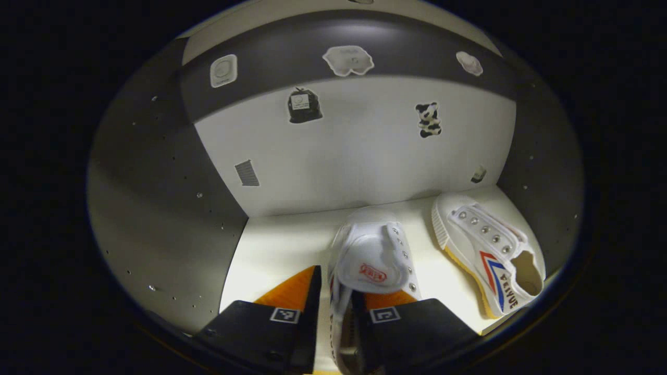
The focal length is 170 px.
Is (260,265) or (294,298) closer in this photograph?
(294,298)

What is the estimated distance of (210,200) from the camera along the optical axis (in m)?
0.178

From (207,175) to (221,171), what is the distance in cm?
2.5

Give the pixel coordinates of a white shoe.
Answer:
(372, 258)

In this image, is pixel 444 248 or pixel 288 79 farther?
pixel 444 248

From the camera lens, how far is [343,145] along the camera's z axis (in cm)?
18.1

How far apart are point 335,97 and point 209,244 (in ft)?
0.802

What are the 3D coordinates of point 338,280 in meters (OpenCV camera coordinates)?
(0.004, 0.081, 0.112)

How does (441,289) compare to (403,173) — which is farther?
(403,173)

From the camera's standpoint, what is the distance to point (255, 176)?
0.679 ft

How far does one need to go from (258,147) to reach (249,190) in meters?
0.081

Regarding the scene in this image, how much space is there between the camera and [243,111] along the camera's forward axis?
146mm

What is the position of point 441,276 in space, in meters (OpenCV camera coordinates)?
(0.127, 0.118, 0.140)

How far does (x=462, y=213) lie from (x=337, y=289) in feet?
0.526

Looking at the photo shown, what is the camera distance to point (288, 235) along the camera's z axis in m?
0.235

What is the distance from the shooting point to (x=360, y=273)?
11.6cm

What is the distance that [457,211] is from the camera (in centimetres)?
15.6

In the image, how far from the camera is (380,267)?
0.394ft
